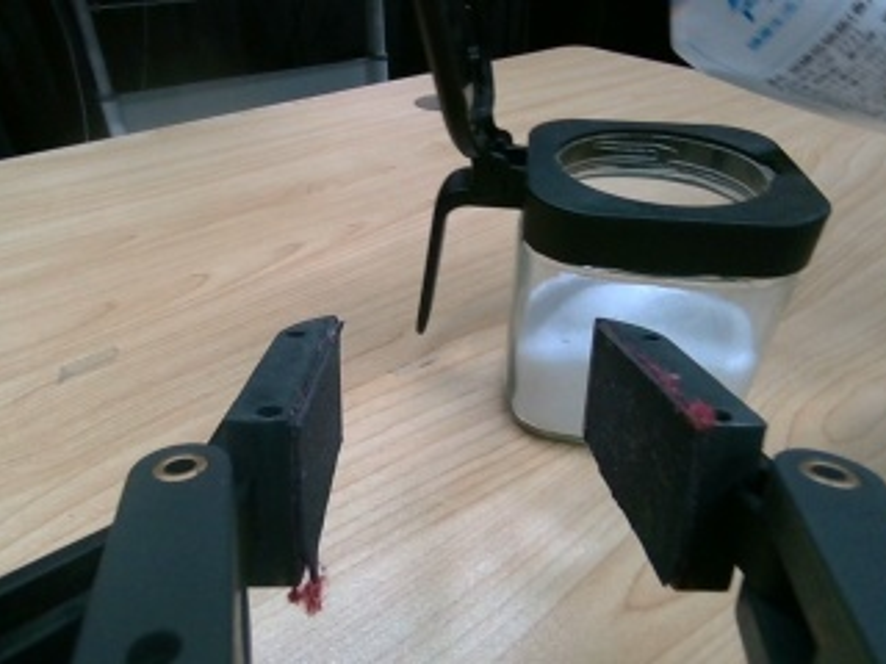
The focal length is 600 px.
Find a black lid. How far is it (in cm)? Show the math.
Position in the image: (746, 239)
Opposite edges: (530, 193), (829, 207)
Size in the image = √((829 - 530)² + (207 - 193)²) = 299 px
Real size ≈ 7.0 cm
Depth = focal length · real size / size in the image = 600 · 7.0 / 299 = 14.0 cm
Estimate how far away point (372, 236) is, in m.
0.31
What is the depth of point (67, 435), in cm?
19.9
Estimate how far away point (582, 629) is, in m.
0.14
